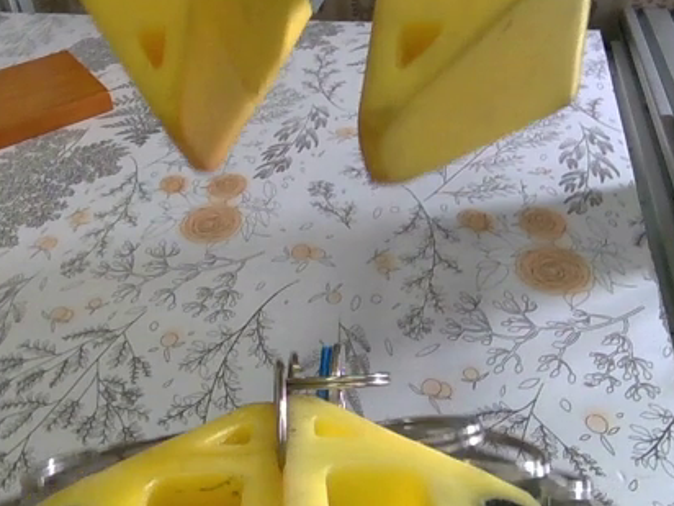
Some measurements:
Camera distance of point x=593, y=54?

Roughly 56.5 cm

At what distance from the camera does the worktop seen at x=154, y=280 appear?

Roughly 36.1 cm

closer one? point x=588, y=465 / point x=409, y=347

Point x=588, y=465

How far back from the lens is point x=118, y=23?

Roughly 8.8 cm

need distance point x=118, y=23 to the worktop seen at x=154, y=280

Roughly 28.7 cm

